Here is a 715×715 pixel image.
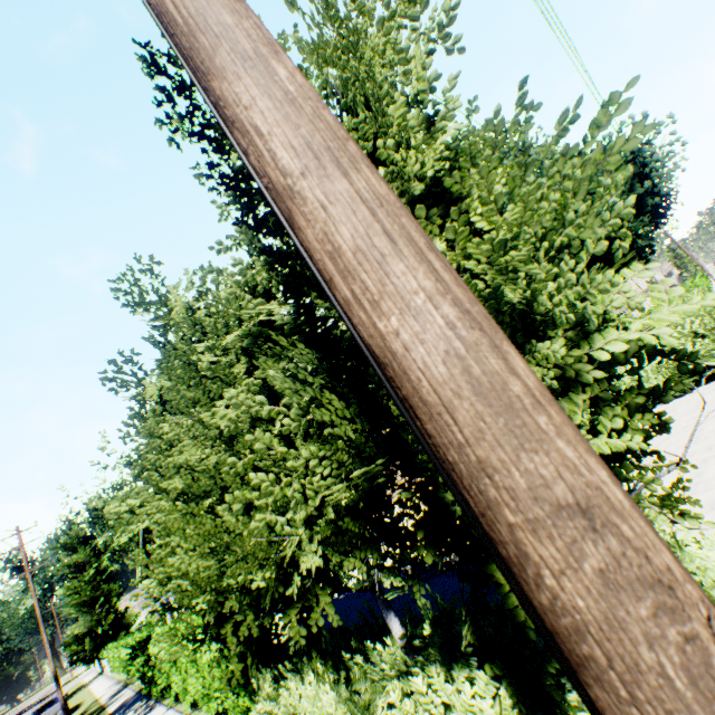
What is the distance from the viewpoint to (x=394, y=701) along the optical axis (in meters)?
3.66

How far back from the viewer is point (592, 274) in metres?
2.44

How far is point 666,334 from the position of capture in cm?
189

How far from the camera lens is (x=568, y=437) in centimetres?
51

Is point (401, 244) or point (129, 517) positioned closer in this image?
point (401, 244)

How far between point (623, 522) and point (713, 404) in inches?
501

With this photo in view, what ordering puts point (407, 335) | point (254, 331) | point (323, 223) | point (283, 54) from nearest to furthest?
1. point (407, 335)
2. point (323, 223)
3. point (283, 54)
4. point (254, 331)

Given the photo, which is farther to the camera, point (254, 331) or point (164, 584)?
point (164, 584)

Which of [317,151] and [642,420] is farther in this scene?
[642,420]

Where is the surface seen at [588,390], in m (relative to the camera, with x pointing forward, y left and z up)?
(1.84, -1.19, -0.17)

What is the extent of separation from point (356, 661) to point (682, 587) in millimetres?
5267

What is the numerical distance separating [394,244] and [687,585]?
610 mm

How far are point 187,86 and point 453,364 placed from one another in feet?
13.8

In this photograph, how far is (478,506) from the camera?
533mm

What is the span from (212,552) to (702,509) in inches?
287

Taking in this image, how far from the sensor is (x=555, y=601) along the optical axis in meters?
0.47

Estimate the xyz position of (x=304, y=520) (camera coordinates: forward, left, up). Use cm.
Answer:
(428, 64, -195)

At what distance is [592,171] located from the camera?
96.5 inches

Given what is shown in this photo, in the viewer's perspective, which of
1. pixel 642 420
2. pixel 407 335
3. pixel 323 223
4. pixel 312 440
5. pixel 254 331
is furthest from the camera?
pixel 312 440

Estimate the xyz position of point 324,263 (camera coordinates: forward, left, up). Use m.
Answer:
(0.66, 0.06, 0.17)

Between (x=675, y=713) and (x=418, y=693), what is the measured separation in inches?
176

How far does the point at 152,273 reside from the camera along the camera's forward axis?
541cm

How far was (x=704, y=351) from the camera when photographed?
11.9 meters
